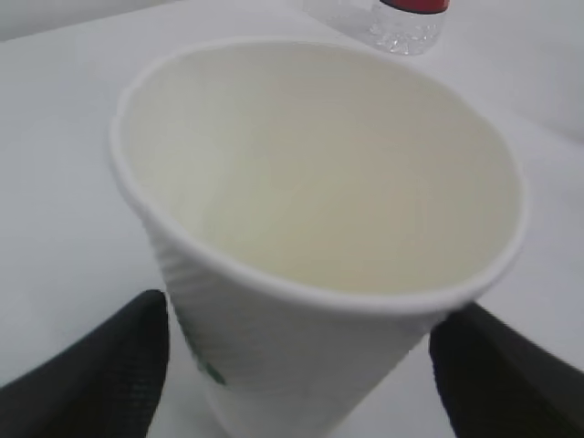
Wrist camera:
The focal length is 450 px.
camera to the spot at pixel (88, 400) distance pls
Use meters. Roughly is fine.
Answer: roughly 0.08 meters
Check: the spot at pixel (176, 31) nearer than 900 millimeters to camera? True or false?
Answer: true
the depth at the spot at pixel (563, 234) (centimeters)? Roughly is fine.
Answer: roughly 25 centimeters
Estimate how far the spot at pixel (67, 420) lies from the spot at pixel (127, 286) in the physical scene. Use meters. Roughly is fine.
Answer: roughly 0.14 meters
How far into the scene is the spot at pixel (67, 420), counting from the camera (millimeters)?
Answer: roughly 70 millimeters
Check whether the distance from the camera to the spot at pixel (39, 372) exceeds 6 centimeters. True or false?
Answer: true
